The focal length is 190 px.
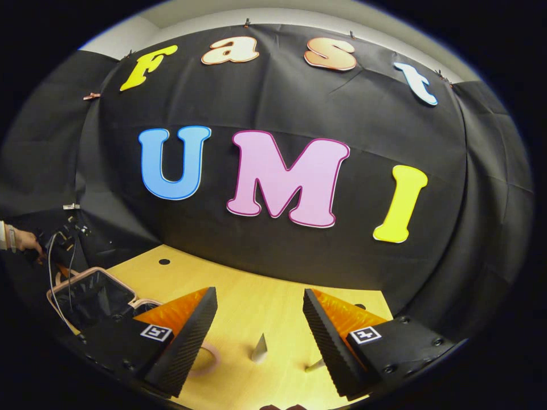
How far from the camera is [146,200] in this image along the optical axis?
675mm

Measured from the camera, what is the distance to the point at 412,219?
1.721ft

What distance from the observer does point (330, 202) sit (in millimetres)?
557

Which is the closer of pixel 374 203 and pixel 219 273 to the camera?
pixel 374 203

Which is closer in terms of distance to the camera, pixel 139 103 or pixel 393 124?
pixel 393 124

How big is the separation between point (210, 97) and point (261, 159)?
34.8 centimetres

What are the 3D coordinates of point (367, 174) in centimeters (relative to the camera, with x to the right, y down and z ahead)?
(30.4, -11.2, 52.5)

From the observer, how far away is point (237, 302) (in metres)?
0.547

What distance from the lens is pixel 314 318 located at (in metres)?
0.102

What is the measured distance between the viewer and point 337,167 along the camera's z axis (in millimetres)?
530

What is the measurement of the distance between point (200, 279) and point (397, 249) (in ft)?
2.572

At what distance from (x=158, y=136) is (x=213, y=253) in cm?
61.8

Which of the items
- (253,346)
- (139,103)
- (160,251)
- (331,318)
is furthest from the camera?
(160,251)

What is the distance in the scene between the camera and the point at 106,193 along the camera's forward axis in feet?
2.137

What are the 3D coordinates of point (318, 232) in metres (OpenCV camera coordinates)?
(0.151, 0.104, 0.592)

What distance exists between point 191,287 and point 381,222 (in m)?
0.742

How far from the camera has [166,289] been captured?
52.7cm

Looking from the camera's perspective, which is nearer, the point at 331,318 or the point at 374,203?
the point at 331,318

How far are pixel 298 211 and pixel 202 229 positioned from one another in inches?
15.25

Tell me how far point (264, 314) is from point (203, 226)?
437mm

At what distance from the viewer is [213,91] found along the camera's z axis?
527mm

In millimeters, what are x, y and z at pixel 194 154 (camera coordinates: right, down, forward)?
(-278, -207, 586)

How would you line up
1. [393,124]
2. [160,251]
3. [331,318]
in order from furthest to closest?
[160,251]
[393,124]
[331,318]
